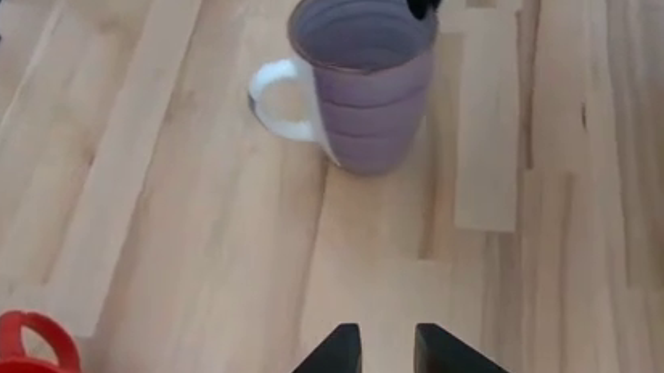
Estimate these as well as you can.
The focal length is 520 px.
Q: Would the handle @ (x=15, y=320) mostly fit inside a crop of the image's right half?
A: No
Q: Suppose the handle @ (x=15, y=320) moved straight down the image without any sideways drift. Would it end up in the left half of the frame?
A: Yes
